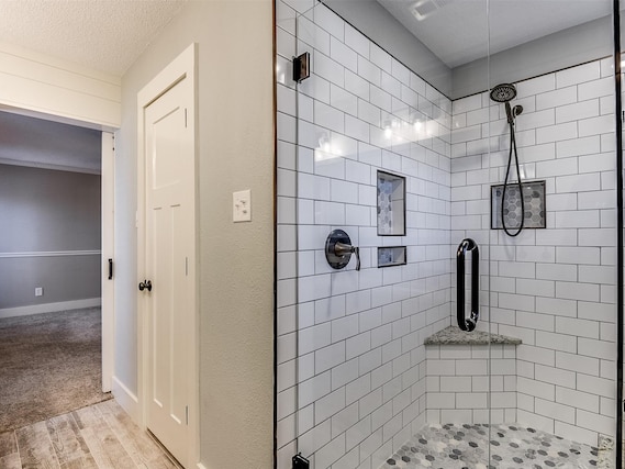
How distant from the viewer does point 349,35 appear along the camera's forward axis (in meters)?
1.51

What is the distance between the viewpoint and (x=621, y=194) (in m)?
1.32

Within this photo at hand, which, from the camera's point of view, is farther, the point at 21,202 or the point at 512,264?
the point at 21,202

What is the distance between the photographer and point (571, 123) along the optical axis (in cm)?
144

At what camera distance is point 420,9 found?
159 cm

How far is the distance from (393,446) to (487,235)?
3.60 ft

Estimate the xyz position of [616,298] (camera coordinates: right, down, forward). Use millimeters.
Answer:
(1247, 261, 1377)

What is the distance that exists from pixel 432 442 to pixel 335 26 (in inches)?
77.1

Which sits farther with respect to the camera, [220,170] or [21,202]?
[21,202]

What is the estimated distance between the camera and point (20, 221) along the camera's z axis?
17.1 feet

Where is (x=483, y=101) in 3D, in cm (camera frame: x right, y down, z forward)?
(79, -61, 156)

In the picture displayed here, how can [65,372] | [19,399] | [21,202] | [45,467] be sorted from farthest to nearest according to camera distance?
[21,202], [65,372], [19,399], [45,467]

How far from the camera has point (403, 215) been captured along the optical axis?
1.65 meters

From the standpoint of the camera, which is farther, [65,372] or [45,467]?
[65,372]

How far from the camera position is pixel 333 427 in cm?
147

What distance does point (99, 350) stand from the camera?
3.56m

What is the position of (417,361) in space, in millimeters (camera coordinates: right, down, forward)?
(523, 632, 1672)

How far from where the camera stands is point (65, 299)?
5.65m

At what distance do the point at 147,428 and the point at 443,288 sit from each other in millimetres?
1961

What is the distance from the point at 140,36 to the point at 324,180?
1.55m

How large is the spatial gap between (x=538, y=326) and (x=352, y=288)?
2.85 ft

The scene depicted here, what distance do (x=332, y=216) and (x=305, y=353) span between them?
0.57 meters

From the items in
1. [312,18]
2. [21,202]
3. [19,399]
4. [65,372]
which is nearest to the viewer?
[312,18]
